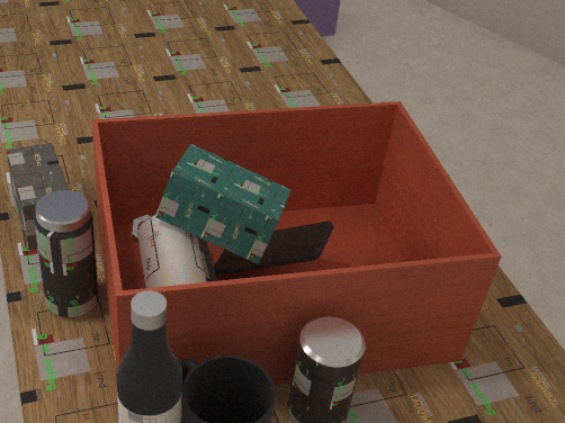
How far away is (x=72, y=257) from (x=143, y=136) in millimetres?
194

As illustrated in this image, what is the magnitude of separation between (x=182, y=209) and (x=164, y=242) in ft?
0.135

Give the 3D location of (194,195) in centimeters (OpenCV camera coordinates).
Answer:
(-9.3, -1.7, 85.2)

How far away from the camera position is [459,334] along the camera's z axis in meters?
0.930

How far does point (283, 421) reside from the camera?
0.870 meters

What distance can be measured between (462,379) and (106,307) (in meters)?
0.430

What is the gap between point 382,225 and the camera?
1138 mm

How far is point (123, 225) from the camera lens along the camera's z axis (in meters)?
1.082

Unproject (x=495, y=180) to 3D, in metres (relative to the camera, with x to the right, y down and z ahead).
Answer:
(0.650, -0.094, 2.511)

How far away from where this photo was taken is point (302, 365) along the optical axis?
809 millimetres

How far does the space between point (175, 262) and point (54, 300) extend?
17.7 centimetres

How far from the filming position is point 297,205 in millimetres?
1140

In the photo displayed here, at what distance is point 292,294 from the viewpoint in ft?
2.672

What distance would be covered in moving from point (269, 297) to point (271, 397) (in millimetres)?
102

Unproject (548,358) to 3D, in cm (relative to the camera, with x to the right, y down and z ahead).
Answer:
(31.9, 17.7, 98.3)

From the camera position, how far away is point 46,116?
1266mm

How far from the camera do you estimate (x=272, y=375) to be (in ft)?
2.932
